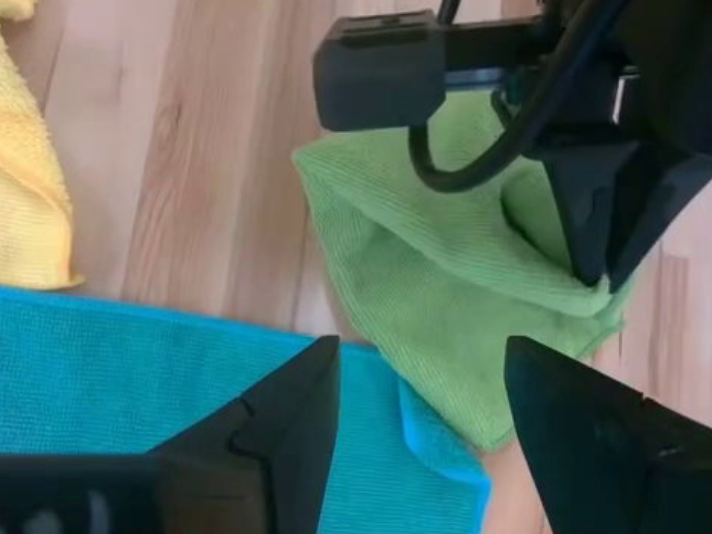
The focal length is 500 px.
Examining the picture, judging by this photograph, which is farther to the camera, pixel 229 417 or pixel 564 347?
pixel 564 347

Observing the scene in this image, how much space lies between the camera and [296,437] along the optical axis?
0.068 m

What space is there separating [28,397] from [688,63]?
247mm

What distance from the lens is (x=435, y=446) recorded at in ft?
0.773

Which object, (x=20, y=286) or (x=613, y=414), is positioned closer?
(x=613, y=414)

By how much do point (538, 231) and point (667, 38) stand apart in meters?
0.094

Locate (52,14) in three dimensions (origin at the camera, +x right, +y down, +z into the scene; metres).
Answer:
(-0.136, -0.113, 0.226)

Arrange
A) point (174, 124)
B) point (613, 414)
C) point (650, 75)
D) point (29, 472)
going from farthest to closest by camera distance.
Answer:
point (174, 124), point (650, 75), point (613, 414), point (29, 472)

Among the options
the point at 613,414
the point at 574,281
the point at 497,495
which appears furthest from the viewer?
the point at 497,495

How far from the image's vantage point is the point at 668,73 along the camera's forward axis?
0.099m

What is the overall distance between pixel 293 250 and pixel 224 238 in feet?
0.107

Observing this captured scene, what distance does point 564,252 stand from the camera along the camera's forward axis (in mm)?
177

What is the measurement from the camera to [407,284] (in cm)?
25.1

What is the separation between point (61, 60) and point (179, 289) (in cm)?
11.5

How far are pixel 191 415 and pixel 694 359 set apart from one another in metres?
0.301

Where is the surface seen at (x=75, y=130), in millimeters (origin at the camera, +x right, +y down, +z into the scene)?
(-124, -61, 224)

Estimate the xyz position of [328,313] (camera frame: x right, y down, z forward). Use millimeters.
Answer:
(-13, 23, 244)

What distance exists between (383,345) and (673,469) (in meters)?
0.191

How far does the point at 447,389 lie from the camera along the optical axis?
0.245 metres

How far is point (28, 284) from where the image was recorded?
0.208 metres

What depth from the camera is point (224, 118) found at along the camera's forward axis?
0.241 metres

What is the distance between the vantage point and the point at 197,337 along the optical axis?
225 mm

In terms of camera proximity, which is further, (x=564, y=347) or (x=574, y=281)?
(x=564, y=347)
